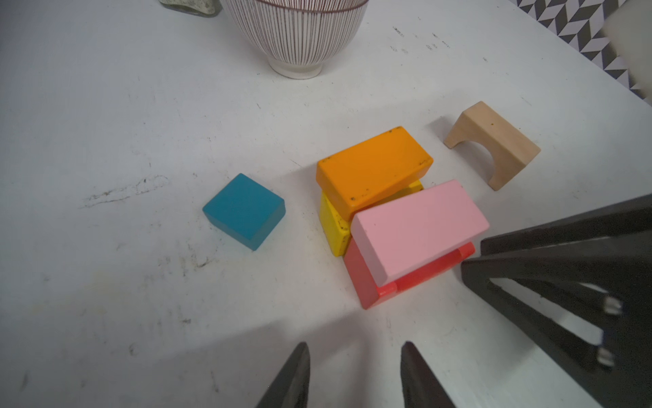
> Give me the range from the camera to the spot at pixel (149, 122).
I'd say 6.0 inches.
> Checking: how far is the spot at pixel (187, 361) from my camera right now?
The depth is 3.9 inches.
> Could you check which is nearer to the camera, the spot at pixel (206, 288) or the spot at pixel (163, 110)?
It's the spot at pixel (206, 288).
> I need to know: is the spot at pixel (468, 339) over 10 inches from the camera? True or false?
False
